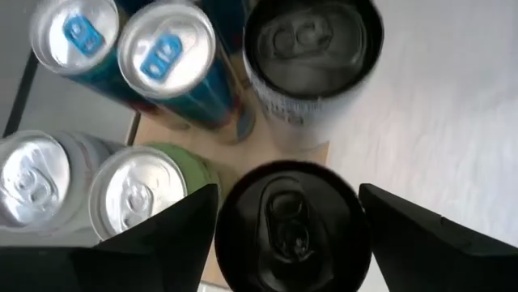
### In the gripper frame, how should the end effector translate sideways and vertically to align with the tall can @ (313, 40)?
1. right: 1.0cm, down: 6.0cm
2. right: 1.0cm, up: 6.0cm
2

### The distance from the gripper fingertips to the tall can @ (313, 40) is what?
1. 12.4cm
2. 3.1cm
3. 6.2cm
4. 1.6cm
3

